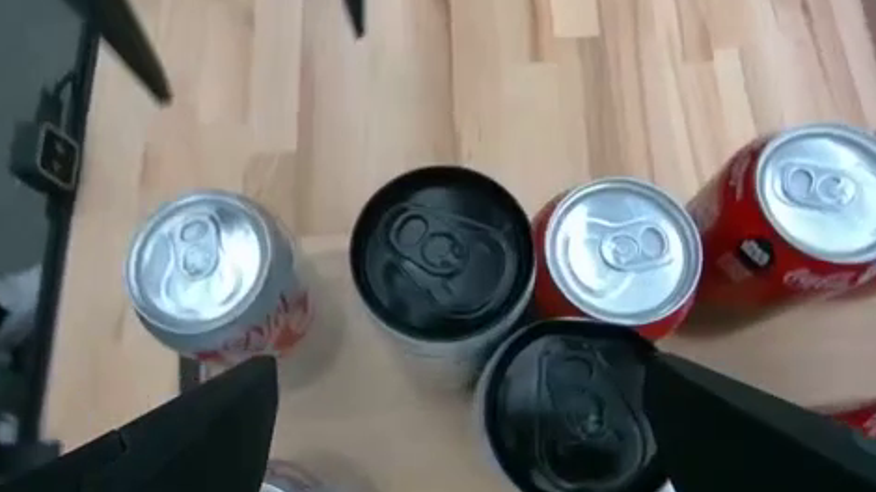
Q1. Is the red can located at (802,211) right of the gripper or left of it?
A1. right

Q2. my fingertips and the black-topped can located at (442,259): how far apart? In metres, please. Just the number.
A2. 0.073

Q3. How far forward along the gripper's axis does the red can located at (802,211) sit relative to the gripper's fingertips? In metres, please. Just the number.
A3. 0.111

